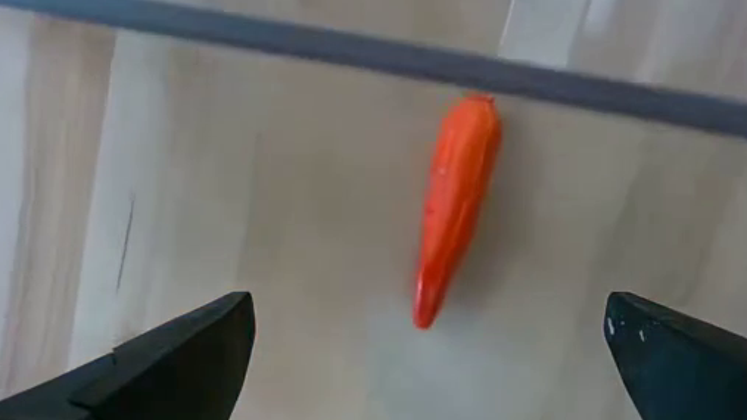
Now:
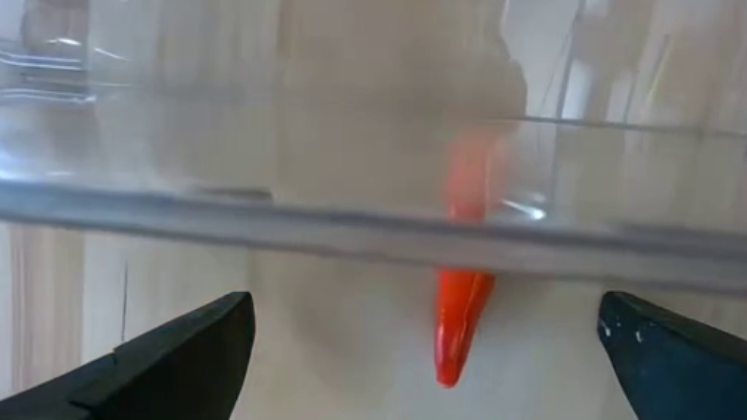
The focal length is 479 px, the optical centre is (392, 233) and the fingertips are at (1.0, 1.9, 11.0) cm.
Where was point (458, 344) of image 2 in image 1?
[434, 294]
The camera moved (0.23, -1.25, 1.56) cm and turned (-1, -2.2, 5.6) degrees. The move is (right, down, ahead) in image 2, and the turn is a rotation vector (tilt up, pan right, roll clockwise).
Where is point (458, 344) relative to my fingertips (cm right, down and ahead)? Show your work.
Match in image 1: (434, 294)
Lens distortion: small
Corrected for the turn = (434, 294) rotated by (1, 2.2, -5.6) degrees = (458, 280)
Parallax in y = 280 − 344 = -64 px
Pixels from centre = 280 − 233 = 47 px
Depth = (focal length × move down − pixels from centre × move ahead) / parallax = (479 × (-1.25) − 47 × 1.56) / (-64) = (-598.75 − 73.32) / (-64) = -672.07 / (-64) = 10.5 cm
Right of the camera = (x − centre x) × depth / focal length = (458 − 392) × 10.5 / 479 = 1.4 cm
Down from the camera = (y − centre y) × depth / focal length = (344 − 233) × 10.5 / 479 = 2.4 cm
Offset = (right, down, depth) − fingertips = (1.4, 2.4, 10.5) − (1.0, 1.9, 11.0) = (0.4, 0.5, -0.5) cm
Between the fingers? yes
